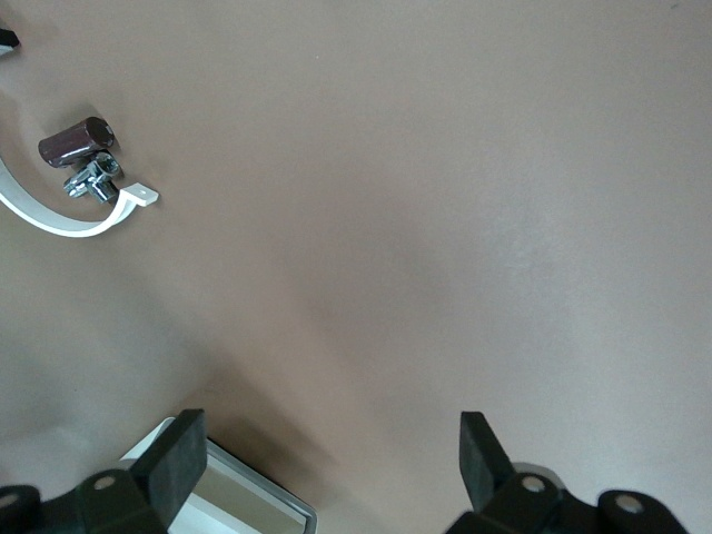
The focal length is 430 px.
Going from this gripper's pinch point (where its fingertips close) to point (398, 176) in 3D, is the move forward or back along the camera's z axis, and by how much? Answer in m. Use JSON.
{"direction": "forward", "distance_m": 0.225}

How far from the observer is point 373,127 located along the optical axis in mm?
371

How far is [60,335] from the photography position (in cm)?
54.5

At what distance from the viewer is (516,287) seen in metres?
0.43

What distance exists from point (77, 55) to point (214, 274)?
0.759ft

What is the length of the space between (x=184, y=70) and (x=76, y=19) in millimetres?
95

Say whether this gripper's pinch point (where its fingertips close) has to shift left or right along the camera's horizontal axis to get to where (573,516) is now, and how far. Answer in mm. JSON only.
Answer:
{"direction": "right", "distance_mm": 60}

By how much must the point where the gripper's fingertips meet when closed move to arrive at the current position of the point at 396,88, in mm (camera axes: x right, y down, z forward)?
(41, -213, 189)

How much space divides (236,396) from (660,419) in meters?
0.51

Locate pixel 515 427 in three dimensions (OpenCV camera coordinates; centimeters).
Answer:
(19.1, 19.1, 52.5)

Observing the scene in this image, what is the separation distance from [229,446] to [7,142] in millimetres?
453

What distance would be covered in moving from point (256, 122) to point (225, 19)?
8.2 centimetres

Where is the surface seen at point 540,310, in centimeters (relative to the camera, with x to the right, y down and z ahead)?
(18.5, 4.0, 44.0)

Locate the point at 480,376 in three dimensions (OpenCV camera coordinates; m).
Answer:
(0.138, 0.120, 0.493)

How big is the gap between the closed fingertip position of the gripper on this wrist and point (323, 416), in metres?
0.41

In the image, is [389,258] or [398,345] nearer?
[389,258]

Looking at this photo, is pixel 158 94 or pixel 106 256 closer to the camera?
pixel 158 94

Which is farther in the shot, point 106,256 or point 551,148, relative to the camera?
point 106,256

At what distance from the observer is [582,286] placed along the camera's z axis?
420 millimetres

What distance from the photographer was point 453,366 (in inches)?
19.30

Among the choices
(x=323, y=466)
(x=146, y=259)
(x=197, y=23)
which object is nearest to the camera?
(x=197, y=23)

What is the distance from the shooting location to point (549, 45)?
1.065 feet

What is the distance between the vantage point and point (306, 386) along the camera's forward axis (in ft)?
1.75

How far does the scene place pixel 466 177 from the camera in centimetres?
38.2

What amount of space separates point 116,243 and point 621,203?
19.78 inches

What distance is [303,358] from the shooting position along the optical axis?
51.3 cm

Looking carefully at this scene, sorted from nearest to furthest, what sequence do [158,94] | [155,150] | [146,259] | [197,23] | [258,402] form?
1. [197,23]
2. [158,94]
3. [155,150]
4. [146,259]
5. [258,402]
